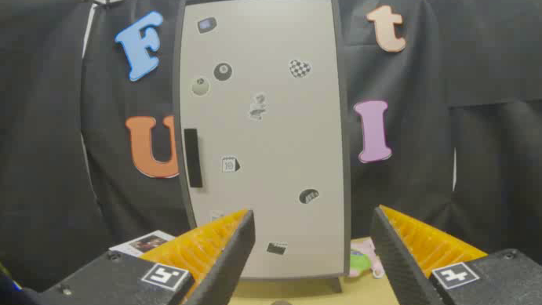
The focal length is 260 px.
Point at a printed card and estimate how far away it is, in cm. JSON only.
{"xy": [143, 242], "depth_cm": 69.6}
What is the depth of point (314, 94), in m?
0.541
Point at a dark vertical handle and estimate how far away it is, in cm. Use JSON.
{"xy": [193, 157], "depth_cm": 52.2}
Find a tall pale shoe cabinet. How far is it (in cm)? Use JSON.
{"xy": [263, 134], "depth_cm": 53.6}
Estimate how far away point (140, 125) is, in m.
1.015
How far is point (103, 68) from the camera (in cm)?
99.1
